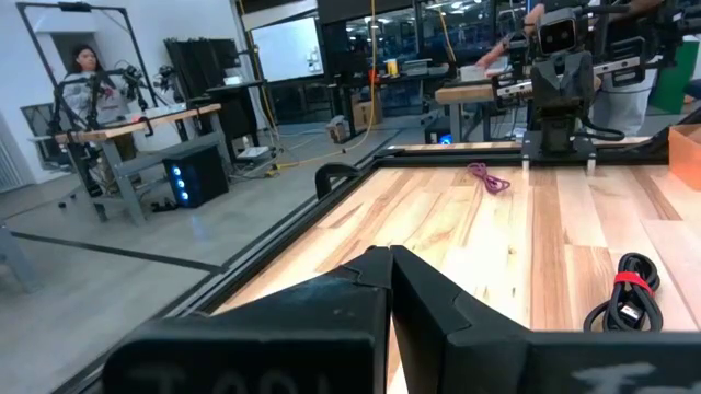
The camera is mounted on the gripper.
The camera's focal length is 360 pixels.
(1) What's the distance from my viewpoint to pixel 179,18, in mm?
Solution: The camera is 4338 mm from pixel 179,18.
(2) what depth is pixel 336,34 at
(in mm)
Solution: It's roughly 4568 mm from the lens.
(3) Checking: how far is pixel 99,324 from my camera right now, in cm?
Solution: 180.8 cm.
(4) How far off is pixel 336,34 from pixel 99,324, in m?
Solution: Straight line: 4.072 m.
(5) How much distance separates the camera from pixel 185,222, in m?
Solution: Depth: 2.997 m.
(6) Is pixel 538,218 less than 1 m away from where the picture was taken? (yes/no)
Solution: Yes.
